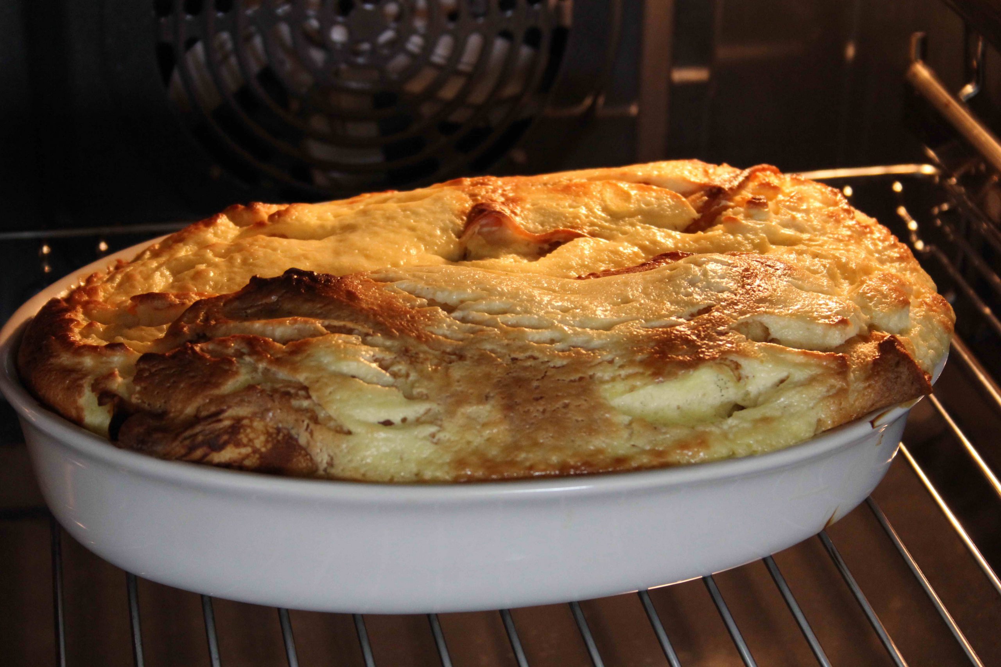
[INFO] nearer item, the golden brown crust located at x=501, y=329 vs point x=55, y=76: The golden brown crust located at x=501, y=329.
[INFO] greater camera distance (point x=426, y=236, point x=42, y=392): Point x=426, y=236.
[INFO] point x=848, y=342 z-depth: 55.4 cm.
[INFO] point-to-point distance point x=848, y=342–the golden brown crust located at x=501, y=329: 12.3 cm.
